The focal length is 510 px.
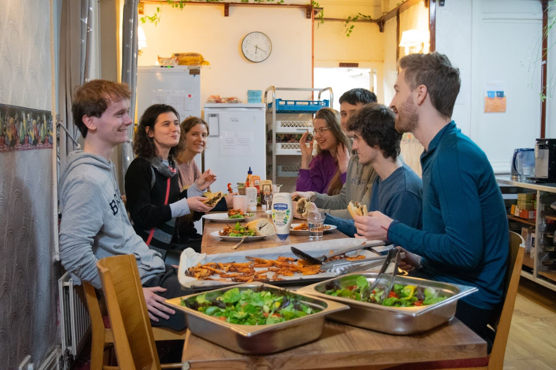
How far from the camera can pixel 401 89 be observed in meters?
1.70

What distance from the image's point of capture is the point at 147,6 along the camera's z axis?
21.9ft

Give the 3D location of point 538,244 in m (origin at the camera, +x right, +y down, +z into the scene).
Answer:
(2.06, 0.47, 4.02)

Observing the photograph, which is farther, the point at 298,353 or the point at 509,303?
the point at 509,303

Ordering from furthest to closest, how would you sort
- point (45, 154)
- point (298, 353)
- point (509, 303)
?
1. point (45, 154)
2. point (509, 303)
3. point (298, 353)

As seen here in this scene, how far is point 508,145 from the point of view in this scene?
582cm

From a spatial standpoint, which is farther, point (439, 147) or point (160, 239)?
point (160, 239)

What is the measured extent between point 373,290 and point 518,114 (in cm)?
535

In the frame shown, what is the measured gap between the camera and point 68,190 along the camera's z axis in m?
1.85

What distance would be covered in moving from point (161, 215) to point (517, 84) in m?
4.77

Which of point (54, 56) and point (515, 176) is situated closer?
point (54, 56)

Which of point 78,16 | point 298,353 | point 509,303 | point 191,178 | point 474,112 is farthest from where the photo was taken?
point 474,112

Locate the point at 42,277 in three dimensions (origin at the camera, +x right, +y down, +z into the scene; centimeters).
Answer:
(-112, 44, 243)

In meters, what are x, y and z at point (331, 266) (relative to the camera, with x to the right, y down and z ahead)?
(0.16, 0.24, 1.48)

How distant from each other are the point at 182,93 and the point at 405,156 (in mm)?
3072

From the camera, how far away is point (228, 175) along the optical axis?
608cm

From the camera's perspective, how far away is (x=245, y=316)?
1012mm

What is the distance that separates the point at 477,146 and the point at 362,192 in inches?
44.8

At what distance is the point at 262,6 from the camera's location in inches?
271

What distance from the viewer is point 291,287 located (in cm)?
142

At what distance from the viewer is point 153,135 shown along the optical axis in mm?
3078

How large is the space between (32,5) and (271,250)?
1.58 m

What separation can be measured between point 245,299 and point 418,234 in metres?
0.63
